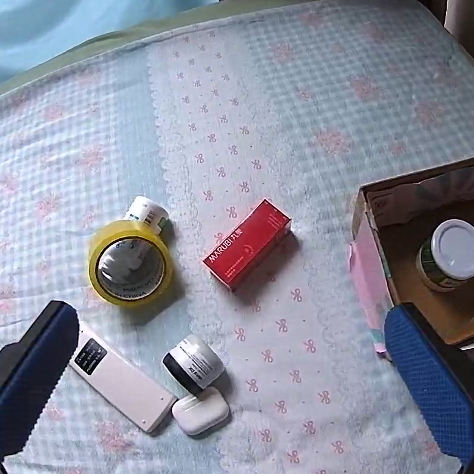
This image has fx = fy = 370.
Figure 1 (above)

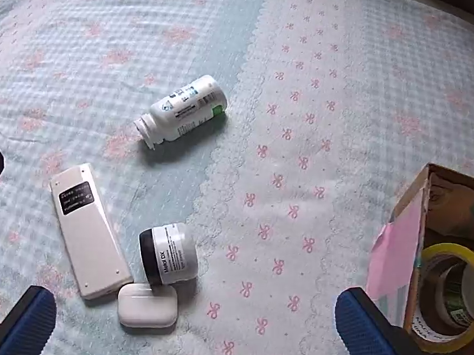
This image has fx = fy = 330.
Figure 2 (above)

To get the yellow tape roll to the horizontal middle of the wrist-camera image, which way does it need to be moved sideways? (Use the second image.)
left
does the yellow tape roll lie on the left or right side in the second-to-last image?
left
